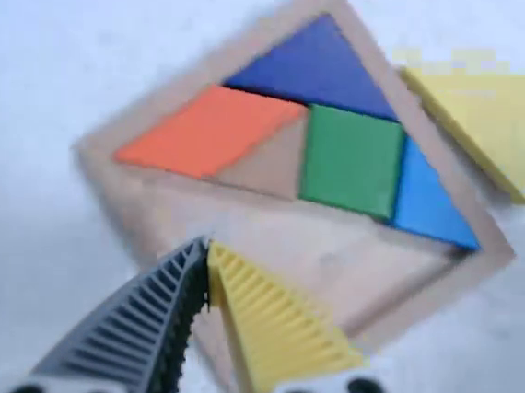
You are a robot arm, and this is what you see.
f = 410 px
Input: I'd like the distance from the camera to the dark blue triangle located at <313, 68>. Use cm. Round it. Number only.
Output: 15
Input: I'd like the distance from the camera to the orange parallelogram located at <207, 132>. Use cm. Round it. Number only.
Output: 15
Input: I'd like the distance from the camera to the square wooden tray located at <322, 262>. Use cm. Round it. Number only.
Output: 16
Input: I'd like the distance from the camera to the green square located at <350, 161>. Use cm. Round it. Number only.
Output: 15
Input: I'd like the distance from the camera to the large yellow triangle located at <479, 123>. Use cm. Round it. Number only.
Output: 16
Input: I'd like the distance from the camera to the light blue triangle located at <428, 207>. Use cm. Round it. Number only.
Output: 15
